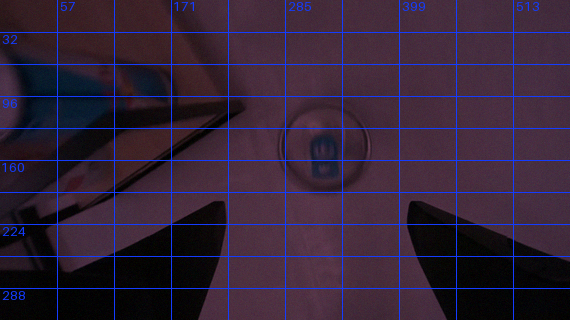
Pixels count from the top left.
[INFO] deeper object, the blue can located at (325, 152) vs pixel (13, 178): blue can located at (325, 152)
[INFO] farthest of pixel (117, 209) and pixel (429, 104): pixel (117, 209)
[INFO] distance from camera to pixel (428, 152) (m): 0.271
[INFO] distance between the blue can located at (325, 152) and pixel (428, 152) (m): 0.098
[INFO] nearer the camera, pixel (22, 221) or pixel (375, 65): pixel (375, 65)
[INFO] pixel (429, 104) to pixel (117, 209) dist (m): 0.362
